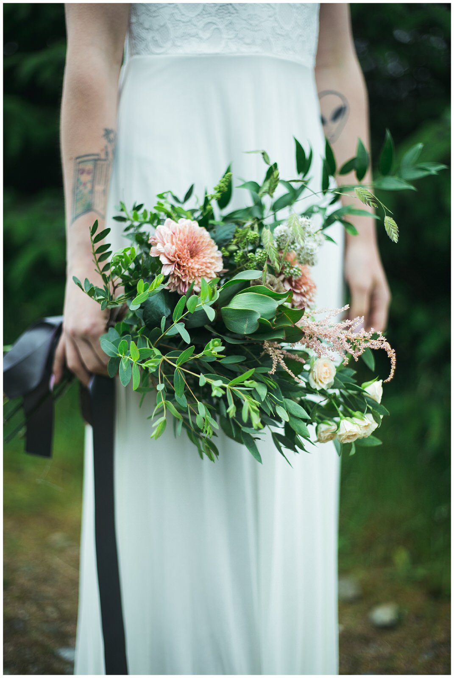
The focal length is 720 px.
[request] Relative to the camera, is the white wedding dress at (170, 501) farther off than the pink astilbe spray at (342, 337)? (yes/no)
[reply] Yes.
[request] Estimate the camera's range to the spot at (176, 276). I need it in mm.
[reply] 850
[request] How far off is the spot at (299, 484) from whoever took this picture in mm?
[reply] 1089
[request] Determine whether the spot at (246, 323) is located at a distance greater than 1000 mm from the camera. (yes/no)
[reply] No.
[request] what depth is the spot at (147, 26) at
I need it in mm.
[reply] 1035
